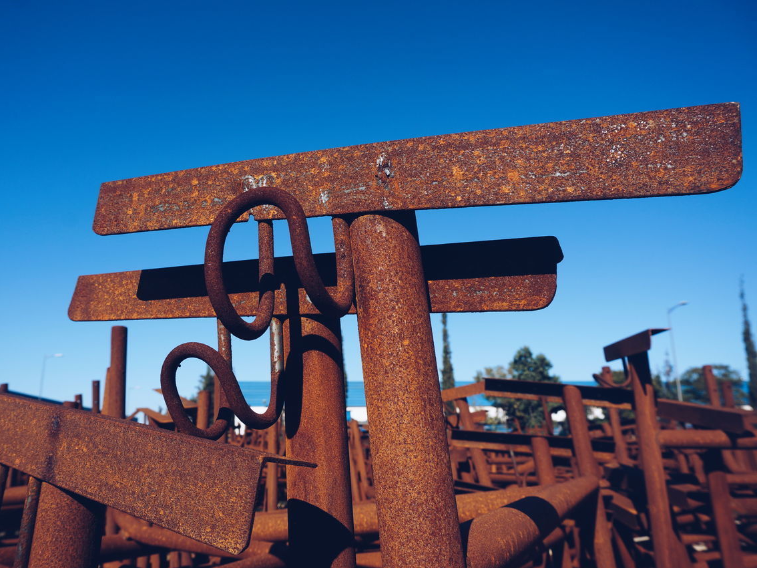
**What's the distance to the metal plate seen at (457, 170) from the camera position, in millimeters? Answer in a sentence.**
The z-distance from the camera to the metal plate seen at (457, 170) is 542 mm.

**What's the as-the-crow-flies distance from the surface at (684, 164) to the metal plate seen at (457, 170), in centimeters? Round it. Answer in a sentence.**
The real-world distance between the surface at (684, 164) and the metal plate seen at (457, 170) is approximately 19 cm.

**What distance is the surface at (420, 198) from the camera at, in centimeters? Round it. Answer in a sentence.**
From where the picture was taken, the surface at (420, 198) is about 54 cm away.

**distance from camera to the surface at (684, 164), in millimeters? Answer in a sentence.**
The z-distance from the camera to the surface at (684, 164) is 484 mm.

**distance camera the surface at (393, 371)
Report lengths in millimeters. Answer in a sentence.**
The distance between the lens and the surface at (393, 371) is 507 mm.

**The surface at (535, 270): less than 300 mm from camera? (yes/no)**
no

